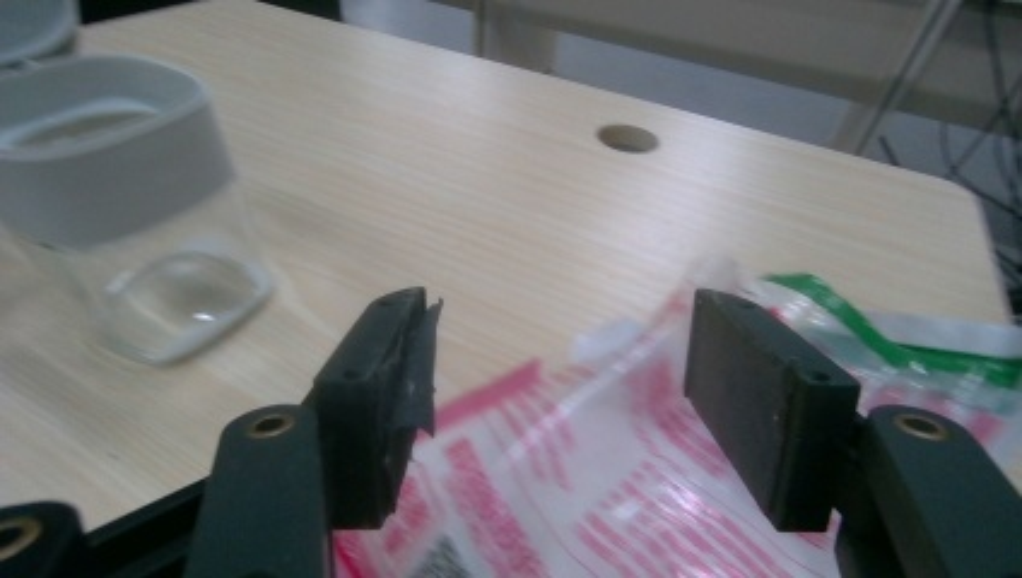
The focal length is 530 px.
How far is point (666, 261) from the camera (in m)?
0.31
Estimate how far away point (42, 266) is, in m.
0.28
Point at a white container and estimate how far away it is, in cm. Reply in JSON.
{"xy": [121, 210], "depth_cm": 18.2}
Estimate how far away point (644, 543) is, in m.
0.13
